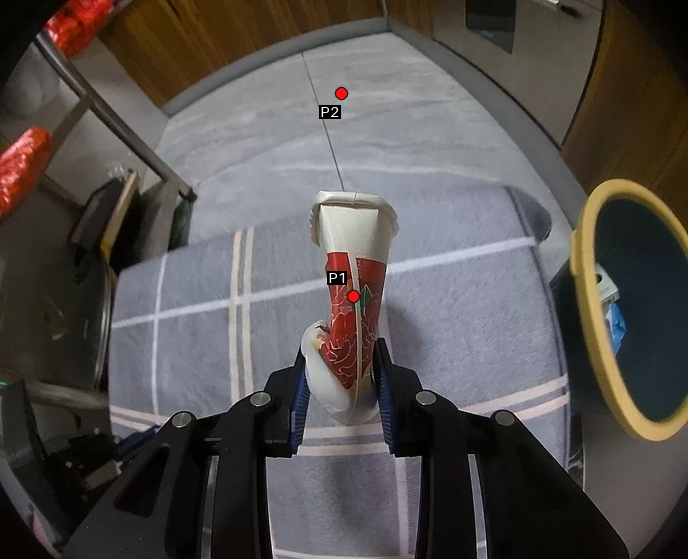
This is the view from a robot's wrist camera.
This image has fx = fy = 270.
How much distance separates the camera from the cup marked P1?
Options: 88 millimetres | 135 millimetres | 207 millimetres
88 millimetres

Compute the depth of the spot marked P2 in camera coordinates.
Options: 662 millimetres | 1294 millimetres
662 millimetres

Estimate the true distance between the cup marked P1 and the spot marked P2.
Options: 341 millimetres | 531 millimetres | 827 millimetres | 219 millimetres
827 millimetres

